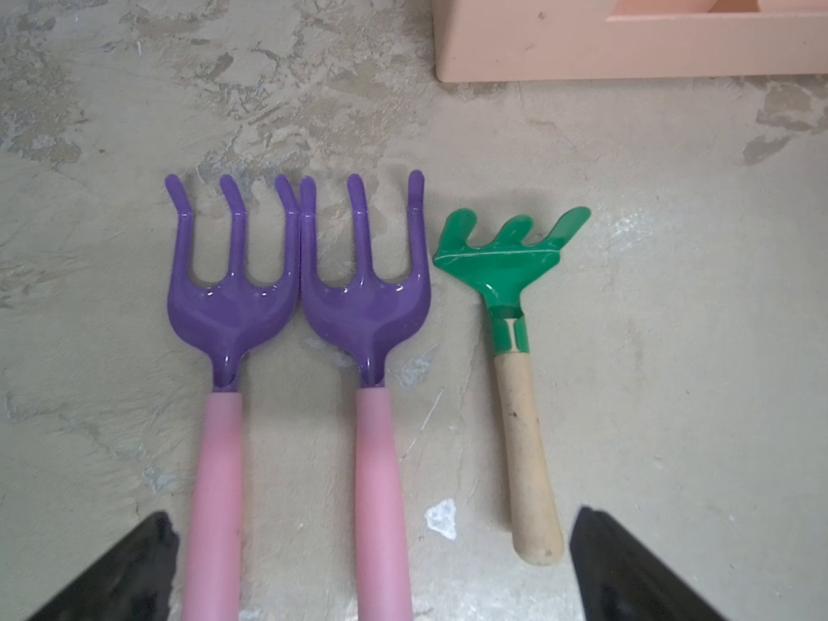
Left of the end effector or right of it, where's the purple plastic hand rake seen at (226, 317)?
Options: left | right
Answer: left
Would the hand remain short of the purple plastic hand rake seen at (226, 317) following a 3 in forward move along its axis?
Options: No | Yes
Answer: Yes
